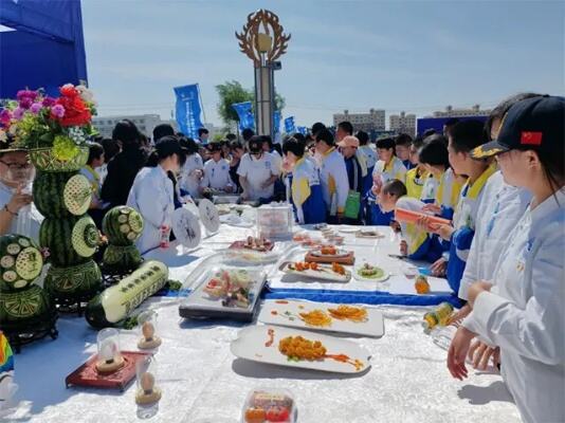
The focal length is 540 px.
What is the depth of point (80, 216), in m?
2.32
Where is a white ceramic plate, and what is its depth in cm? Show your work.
Position in the image: (272, 353)
Edges: (232, 342), (369, 360)
Span in the image = sqrt((369 - 232)^2 + (360 - 342)^2) = 138 px
Physical span: about 49.0 cm
Distance from the camera = focal length * physical span / span in the image = 540 * 49.0 / 138 = 191.7 cm
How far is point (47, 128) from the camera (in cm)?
218.3
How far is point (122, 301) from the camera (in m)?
2.16
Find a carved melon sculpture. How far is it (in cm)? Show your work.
Position in the image: (67, 233)
Edges: (58, 167), (77, 301)
Span in the image = sqrt((77 - 58)^2 + (301 - 167)^2) = 135 px
Physical span: about 56.4 cm
Distance from the camera = focal length * physical span / span in the image = 540 * 56.4 / 135 = 225.6 cm
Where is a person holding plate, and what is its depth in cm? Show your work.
Position in the image: (157, 191)
Edges: (143, 253), (169, 135)
Span in the image = sqrt((169 - 143)^2 + (253 - 135)^2) = 121 px
Physical span: about 71.6 cm
Distance from the camera = focal length * physical span / span in the image = 540 * 71.6 / 121 = 319.5 cm
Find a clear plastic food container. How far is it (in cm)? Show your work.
Position in the image: (223, 291)
Edges: (181, 302), (263, 284)
Span in the image = sqrt((263 - 181)^2 + (302 - 284)^2) = 84 px
Physical span: about 36.1 cm
Distance from the camera = focal length * physical span / span in the image = 540 * 36.1 / 84 = 232.1 cm
